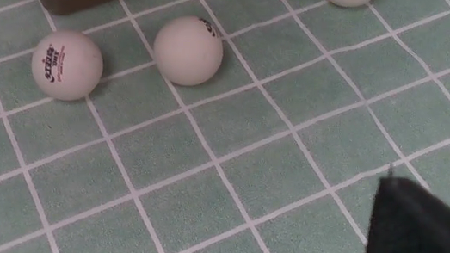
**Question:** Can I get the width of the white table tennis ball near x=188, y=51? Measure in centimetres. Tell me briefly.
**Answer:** Just about 3.8 cm.

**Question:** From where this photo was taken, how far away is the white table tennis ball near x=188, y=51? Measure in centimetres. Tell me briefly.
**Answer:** Its depth is about 42.6 cm.

